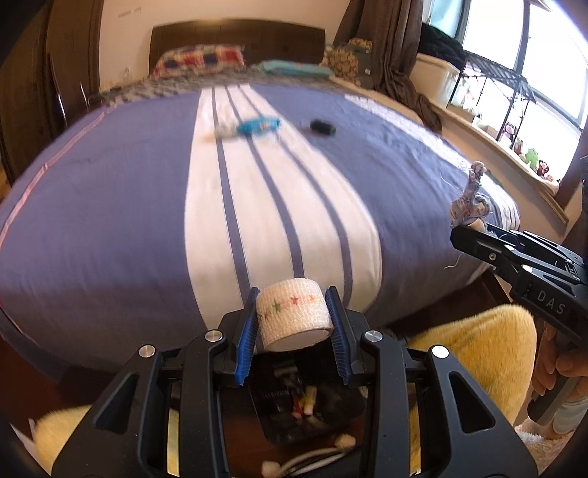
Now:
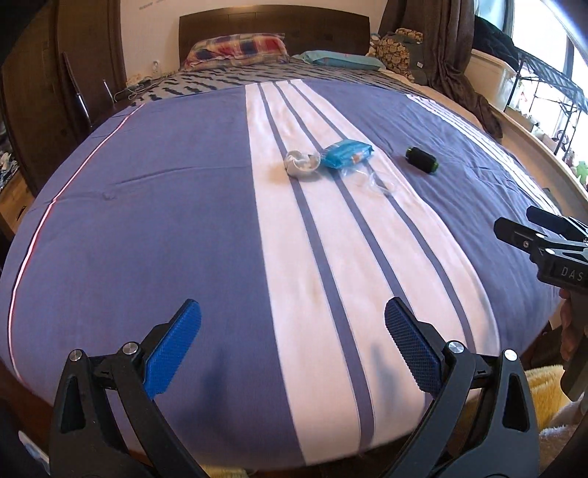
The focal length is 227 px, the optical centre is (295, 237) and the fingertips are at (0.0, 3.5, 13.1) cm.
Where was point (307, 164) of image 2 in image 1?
[229, 132]
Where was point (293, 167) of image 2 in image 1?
[219, 134]
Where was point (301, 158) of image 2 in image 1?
[226, 128]
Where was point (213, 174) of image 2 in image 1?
[164, 143]
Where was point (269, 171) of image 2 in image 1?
[203, 138]
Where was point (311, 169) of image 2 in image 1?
[231, 134]
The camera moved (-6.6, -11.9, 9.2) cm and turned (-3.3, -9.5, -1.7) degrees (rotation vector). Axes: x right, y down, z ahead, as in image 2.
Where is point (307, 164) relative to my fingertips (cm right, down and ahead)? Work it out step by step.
In image 1: (229, 132)
Lens distortion: too large to triangulate
Depth by eye ≈ 25.9 cm
Right of the camera ≈ 1.5 cm
Down from the camera ≈ -8.5 cm
From the fingertips = (right, down, depth) - fingertips = (1.5, -8.5, 25.9) - (0.0, 3.5, 13.1) = (1.5, -12.0, 12.8) cm
Between the fingers? no
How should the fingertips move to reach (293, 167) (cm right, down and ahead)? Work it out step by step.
In image 1: (219, 134)
Lens distortion: too large to triangulate
Depth by eye ≈ 25.9 cm
Right of the camera ≈ -0.2 cm
Down from the camera ≈ -8.2 cm
From the fingertips = (right, down, depth) - fingertips = (-0.2, -8.2, 25.9) - (0.0, 3.5, 13.1) = (-0.2, -11.7, 12.8) cm
Between the fingers? no
